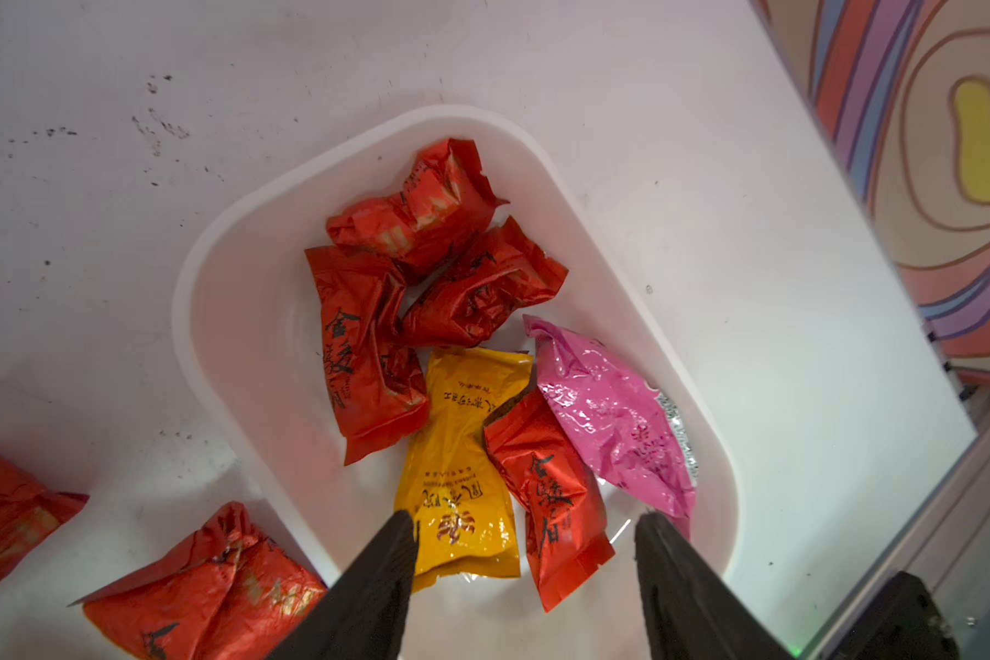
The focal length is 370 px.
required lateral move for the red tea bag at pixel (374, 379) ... left
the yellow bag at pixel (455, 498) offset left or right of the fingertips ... 29 millimeters left
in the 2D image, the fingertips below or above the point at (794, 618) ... above
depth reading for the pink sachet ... 189 millimeters
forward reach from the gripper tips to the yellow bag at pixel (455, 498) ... 47 millimeters
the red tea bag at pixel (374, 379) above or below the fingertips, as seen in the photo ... above
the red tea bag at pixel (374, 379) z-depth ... 173 millimeters
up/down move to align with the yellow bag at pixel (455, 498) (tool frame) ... 45 millimeters down
